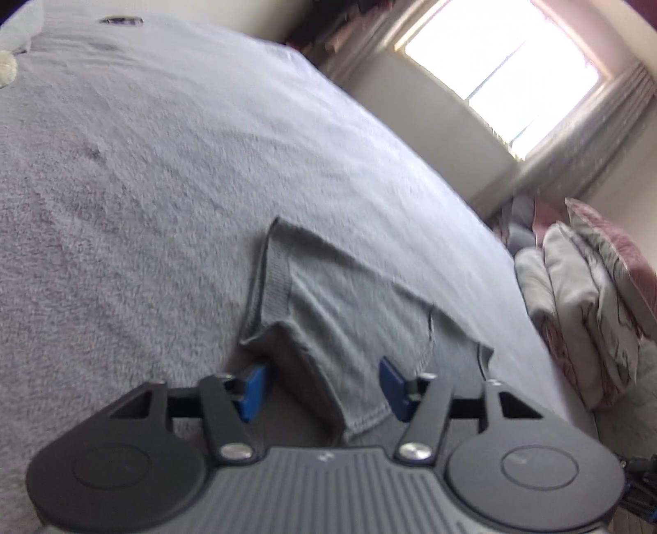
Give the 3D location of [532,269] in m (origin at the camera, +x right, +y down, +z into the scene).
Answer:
(0.767, -0.075, 0.953)

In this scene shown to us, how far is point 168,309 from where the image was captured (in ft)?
0.458

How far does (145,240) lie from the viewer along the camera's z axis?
0.500 feet

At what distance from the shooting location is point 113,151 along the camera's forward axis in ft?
0.562

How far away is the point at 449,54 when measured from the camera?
1754 millimetres

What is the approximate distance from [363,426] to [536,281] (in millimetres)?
999

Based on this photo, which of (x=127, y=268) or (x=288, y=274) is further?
(x=288, y=274)

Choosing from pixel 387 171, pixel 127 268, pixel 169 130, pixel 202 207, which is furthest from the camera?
pixel 387 171

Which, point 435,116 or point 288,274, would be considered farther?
point 435,116

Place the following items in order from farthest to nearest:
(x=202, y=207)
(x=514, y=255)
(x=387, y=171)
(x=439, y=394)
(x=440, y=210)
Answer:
(x=514, y=255) → (x=440, y=210) → (x=387, y=171) → (x=202, y=207) → (x=439, y=394)

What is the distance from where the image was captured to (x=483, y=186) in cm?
208.1

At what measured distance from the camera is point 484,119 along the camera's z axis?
186.2 cm

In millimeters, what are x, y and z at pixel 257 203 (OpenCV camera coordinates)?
(-57, -72, 245)

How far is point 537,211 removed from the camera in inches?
69.45

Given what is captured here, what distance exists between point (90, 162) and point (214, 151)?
12.4 cm

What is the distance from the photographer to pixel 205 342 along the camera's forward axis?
0.144 m

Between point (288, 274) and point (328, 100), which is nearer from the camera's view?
point (288, 274)

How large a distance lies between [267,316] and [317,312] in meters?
0.037

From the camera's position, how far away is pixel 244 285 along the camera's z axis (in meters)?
0.182

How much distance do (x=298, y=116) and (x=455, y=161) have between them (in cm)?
200.6

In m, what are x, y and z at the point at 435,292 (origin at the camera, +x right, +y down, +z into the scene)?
(0.139, 0.004, 0.371)

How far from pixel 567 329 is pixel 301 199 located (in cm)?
85.0

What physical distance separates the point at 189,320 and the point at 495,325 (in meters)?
0.496
